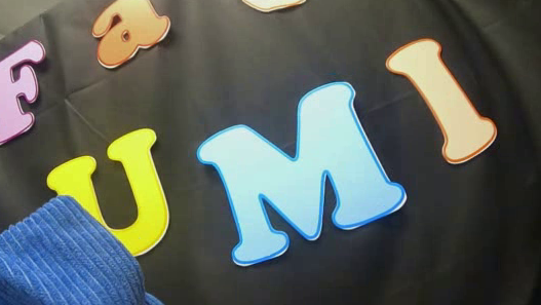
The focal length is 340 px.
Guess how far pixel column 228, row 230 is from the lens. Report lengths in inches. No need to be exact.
I'd say 25 in.
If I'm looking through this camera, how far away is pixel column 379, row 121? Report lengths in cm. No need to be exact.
Close to 68 cm.
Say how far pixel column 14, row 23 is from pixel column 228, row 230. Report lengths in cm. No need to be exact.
I'd say 276 cm.
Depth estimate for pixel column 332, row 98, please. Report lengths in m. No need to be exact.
Roughly 0.69 m from the viewpoint.
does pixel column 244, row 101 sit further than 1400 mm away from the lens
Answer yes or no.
No
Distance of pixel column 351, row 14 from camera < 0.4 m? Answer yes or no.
No
